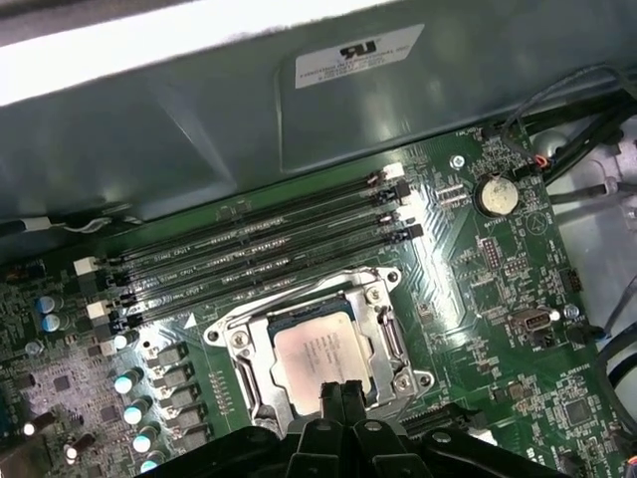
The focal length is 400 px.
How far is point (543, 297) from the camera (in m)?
0.210
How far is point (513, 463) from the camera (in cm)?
9.5
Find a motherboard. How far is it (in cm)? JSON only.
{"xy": [405, 271], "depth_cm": 20.4}
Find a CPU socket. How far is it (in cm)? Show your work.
Position in the image: (330, 329)
Edge pixels: (240, 384), (400, 333)
Apparent size = √((400 − 240)² + (384 − 333)²) = 168 px
Real size ≈ 8.2 cm
Depth = focal length × real size ÷ apparent size = 400 × 8.2 ÷ 168 = 19.5 cm
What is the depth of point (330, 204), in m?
0.200
